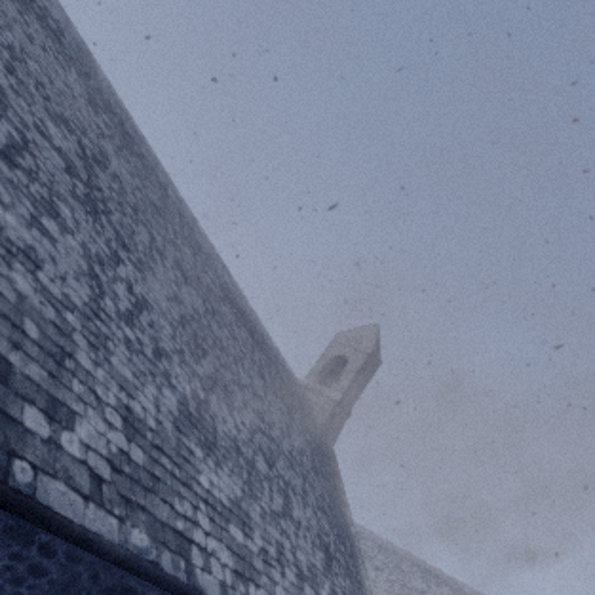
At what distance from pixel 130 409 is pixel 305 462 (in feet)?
30.4

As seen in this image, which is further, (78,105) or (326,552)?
(326,552)

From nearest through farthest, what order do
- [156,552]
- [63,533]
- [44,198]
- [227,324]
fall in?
[63,533]
[156,552]
[44,198]
[227,324]

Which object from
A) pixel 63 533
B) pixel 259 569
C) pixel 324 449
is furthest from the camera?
pixel 324 449

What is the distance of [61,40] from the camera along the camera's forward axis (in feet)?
37.0

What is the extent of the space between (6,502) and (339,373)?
58.4ft

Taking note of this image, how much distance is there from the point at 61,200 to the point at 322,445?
1332 cm

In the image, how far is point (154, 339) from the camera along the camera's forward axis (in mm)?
9451

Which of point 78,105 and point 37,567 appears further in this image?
point 78,105

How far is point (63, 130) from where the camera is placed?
31.6 ft

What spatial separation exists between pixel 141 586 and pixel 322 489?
10.6 metres

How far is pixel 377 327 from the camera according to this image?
22.7 meters

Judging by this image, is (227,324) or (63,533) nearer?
(63,533)

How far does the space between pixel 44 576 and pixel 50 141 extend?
5.70 metres

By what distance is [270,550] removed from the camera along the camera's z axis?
426 inches

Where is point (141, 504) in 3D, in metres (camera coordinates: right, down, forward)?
(-1.77, 2.44, 7.12)

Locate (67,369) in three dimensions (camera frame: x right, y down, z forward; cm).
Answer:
(-240, 82, 680)

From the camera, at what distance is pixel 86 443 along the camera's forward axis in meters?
6.56

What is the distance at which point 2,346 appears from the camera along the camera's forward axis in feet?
19.4

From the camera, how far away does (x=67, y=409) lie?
6484 mm

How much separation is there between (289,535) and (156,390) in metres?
5.39

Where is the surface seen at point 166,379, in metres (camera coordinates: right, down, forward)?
(-1.89, 1.27, 9.27)

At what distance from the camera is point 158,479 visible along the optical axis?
7769mm
